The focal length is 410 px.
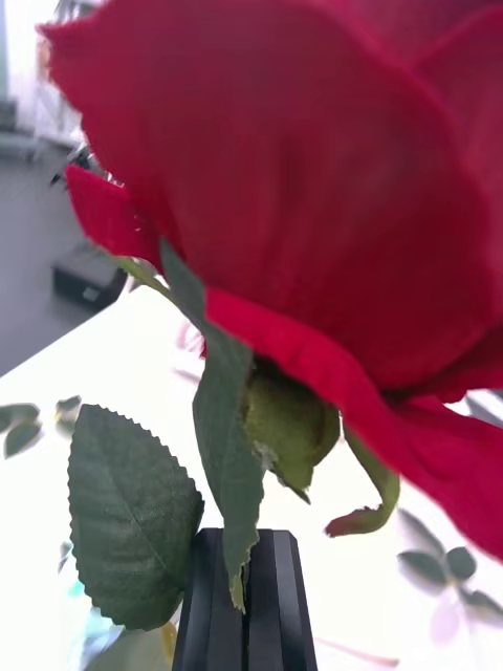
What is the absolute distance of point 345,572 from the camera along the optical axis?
1.414ft

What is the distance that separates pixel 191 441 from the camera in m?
0.545

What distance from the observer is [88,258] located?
244.5cm

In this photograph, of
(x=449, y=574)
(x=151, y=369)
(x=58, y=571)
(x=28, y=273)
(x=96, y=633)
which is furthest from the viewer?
(x=28, y=273)

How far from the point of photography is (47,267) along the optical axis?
2.631 m

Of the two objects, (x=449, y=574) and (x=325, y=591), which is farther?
(x=449, y=574)

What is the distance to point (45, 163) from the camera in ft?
16.900

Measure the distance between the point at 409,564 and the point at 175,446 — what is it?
30.7 cm

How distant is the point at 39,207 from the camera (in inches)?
143.19

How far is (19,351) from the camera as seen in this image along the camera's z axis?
6.026 feet

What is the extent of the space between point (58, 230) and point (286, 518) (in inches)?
131.85

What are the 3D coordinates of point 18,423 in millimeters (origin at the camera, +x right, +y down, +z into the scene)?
(-281, 106, 496)

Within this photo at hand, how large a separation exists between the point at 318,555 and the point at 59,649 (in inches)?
10.05

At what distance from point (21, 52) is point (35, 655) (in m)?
6.432

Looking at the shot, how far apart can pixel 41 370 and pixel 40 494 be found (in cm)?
22.2

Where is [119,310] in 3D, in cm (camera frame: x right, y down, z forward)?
(-25.2, -4.9, 80.3)

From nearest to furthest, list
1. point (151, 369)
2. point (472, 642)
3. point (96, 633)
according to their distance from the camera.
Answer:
point (96, 633)
point (472, 642)
point (151, 369)

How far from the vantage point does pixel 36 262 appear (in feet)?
8.705

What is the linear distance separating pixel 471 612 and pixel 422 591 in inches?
2.00

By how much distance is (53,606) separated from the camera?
0.340m

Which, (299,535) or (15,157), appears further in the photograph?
(15,157)

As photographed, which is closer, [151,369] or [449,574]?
[449,574]

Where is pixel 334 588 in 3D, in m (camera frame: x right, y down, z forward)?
(0.087, 0.257, 0.413)
